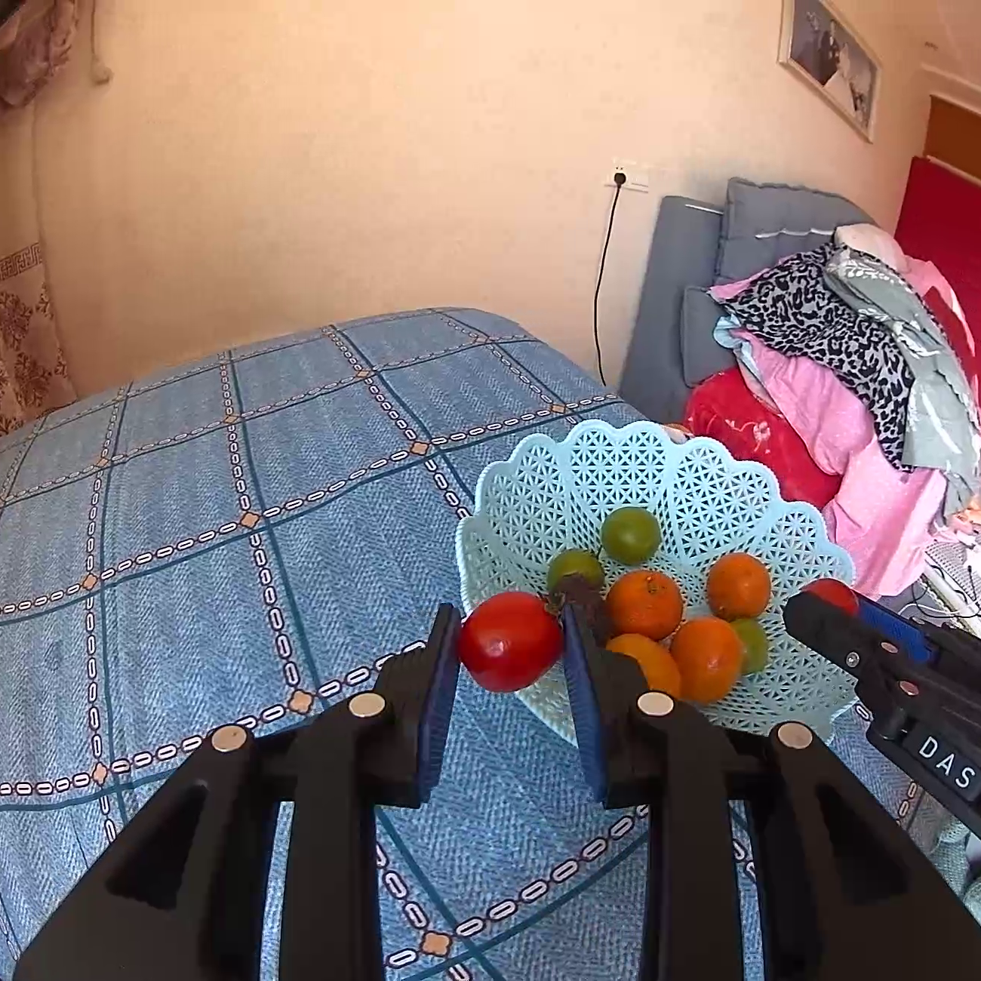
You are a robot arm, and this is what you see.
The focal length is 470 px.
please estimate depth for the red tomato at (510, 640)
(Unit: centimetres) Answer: 10.8 cm.
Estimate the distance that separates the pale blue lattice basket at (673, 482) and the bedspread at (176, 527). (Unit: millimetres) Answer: 327 mm.
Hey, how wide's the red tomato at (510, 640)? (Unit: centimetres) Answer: 2.5 cm.
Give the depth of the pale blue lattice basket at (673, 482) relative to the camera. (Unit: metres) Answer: 0.286 m.
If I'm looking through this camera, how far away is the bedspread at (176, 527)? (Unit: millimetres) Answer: 246 mm.
